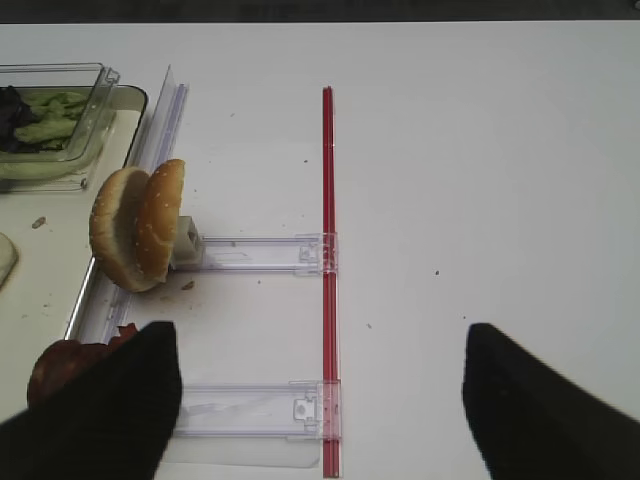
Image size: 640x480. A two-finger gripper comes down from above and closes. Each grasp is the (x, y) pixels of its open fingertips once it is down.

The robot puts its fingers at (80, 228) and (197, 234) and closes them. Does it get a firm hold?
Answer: Yes

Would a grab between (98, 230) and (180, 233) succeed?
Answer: No

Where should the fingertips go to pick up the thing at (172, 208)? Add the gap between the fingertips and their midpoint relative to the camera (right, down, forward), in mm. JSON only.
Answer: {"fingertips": [[81, 216], [205, 216]], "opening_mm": 88, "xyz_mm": [-128, -6, 349]}

